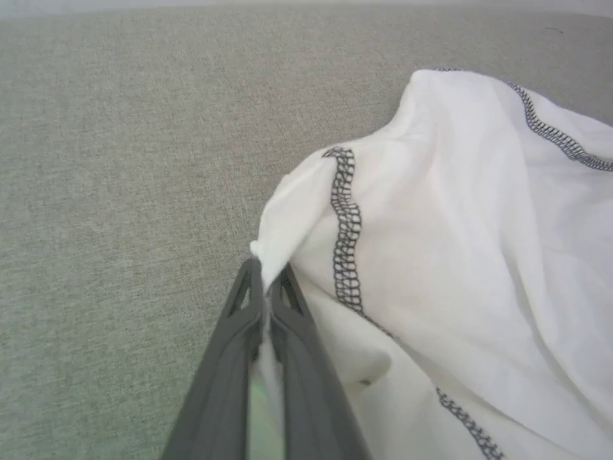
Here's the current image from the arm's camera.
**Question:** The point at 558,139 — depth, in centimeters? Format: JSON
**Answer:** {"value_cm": 19.3}

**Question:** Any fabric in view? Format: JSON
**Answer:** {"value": true}

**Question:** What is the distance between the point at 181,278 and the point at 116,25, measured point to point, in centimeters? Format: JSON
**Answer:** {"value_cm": 20.1}

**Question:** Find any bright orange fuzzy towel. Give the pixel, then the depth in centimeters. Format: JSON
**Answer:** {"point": null, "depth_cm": null}

